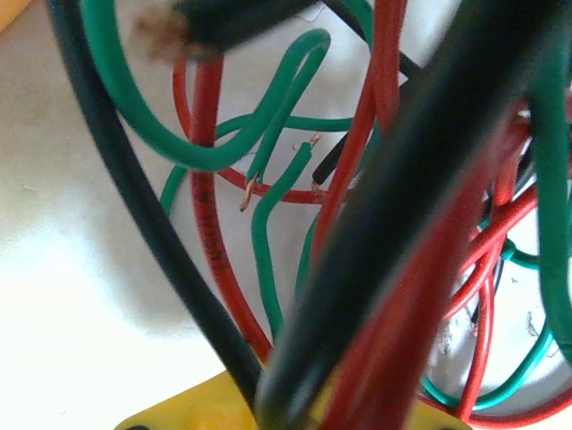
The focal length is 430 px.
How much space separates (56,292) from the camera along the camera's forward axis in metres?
0.099

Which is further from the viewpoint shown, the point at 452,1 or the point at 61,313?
the point at 452,1

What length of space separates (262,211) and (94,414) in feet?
0.202

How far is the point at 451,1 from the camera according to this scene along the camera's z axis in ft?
0.447

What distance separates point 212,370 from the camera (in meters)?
0.100

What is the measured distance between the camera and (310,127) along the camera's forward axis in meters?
0.118

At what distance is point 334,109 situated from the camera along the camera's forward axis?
121mm

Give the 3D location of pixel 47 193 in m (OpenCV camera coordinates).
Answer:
(-0.058, -0.005, 0.104)

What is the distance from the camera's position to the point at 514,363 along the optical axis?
11.2cm

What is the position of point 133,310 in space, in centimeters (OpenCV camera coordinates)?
(-3.7, 2.3, 10.1)

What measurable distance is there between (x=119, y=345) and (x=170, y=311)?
0.014 metres

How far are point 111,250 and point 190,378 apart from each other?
3.6cm

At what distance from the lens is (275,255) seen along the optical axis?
109 mm

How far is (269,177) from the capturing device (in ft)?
0.371

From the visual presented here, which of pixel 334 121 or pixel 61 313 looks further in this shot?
pixel 334 121

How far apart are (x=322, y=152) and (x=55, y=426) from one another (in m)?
0.092

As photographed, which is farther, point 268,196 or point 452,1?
point 452,1

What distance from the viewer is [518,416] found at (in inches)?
4.26

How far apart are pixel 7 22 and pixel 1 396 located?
8.9 centimetres

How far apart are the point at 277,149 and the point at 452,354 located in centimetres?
7.2

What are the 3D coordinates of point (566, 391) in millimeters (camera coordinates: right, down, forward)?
(76, 48, 112)
